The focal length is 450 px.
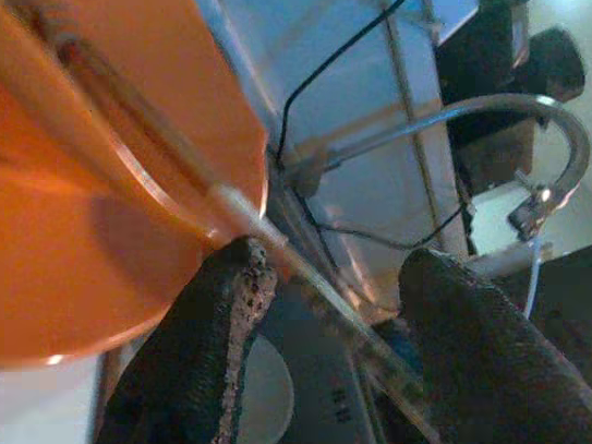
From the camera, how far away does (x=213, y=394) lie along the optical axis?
6.3 centimetres

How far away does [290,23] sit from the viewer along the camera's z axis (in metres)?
0.477

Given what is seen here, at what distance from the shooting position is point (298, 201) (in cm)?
63.7

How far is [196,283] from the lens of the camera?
8.1 centimetres

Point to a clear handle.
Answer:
(262, 232)

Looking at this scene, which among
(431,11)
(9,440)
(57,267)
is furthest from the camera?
(431,11)

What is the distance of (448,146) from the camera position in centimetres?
61.8

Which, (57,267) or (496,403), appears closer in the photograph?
(496,403)

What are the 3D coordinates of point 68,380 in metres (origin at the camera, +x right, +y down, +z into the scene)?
(-0.073, 0.051, 0.136)

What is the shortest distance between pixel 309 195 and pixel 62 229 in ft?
1.323

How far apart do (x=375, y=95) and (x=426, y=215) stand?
25.2 centimetres

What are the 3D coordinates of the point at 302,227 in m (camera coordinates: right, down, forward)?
(0.008, 0.008, 0.606)

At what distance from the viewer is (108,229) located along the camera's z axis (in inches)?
6.65

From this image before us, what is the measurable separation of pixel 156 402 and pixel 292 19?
48.0cm

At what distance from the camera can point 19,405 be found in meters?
0.118

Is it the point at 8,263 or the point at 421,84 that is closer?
the point at 8,263

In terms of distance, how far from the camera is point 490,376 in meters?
0.064

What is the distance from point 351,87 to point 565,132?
23.8 centimetres
